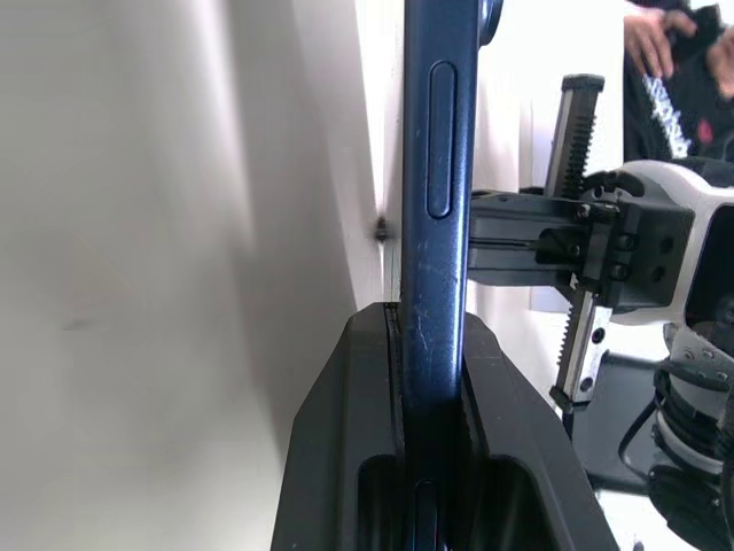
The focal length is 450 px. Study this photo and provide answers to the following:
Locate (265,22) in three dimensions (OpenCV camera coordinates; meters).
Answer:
(-0.024, -0.059, 0.103)

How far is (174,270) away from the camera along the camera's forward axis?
0.088 metres

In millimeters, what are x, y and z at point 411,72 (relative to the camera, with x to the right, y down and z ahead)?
(6, -29, 64)

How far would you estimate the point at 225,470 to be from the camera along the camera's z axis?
9.7 cm

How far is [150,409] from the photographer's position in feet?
0.279

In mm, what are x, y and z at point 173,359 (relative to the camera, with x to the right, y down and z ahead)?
(-38, 16, 88)

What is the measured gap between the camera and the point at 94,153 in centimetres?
7.6

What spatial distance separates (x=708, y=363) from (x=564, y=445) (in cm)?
21.3

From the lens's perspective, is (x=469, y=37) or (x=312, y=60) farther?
(x=312, y=60)

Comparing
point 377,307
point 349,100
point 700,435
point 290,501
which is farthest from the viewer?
point 700,435

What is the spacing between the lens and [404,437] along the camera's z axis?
6.6 cm

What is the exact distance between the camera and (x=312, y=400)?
0.068m

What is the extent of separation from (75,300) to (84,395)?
17 mm

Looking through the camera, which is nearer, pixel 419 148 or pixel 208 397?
pixel 419 148

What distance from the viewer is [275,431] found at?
0.349 ft

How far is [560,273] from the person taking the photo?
161 millimetres

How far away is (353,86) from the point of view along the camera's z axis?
0.426 ft

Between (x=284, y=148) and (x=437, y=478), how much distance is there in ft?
0.263

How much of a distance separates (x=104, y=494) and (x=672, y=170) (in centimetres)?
19.0

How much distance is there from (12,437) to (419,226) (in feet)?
0.231

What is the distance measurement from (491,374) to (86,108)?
80 mm

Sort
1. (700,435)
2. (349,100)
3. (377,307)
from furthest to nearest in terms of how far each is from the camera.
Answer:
(700,435) > (349,100) > (377,307)

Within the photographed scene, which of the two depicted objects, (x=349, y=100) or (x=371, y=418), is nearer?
(x=371, y=418)
